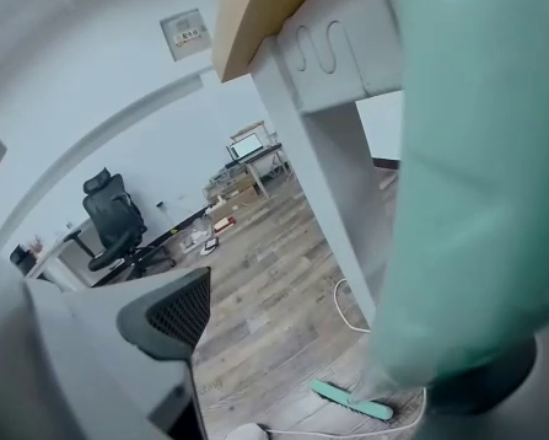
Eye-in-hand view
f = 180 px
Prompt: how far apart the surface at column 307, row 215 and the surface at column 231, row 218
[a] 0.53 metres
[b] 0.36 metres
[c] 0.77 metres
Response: c

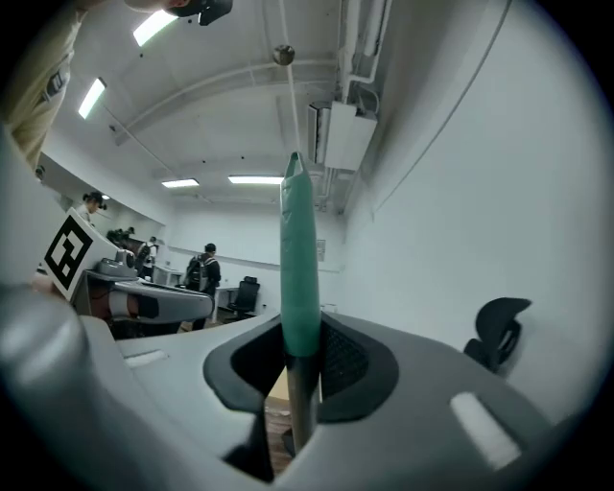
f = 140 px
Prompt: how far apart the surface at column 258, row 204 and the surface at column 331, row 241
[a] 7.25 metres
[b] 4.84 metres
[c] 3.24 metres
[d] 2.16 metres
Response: d

